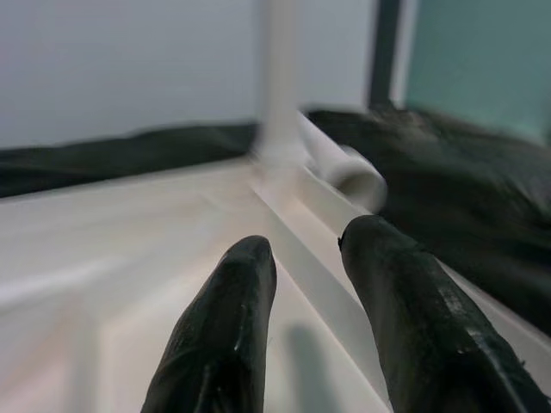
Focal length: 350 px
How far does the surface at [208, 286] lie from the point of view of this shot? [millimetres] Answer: The range from the camera to the surface at [208, 286] is 72 millimetres.
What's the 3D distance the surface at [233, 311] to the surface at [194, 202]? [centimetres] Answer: Between the surface at [233, 311] and the surface at [194, 202], the distance is 21.9 centimetres.
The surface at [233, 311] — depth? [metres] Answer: The surface at [233, 311] appears at a camera distance of 0.063 metres.
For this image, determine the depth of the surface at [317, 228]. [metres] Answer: The z-distance from the camera to the surface at [317, 228] is 0.280 metres.
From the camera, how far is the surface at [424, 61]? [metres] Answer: The surface at [424, 61] lies at roughly 0.776 metres from the camera.
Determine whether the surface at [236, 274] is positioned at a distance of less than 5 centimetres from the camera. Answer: No.
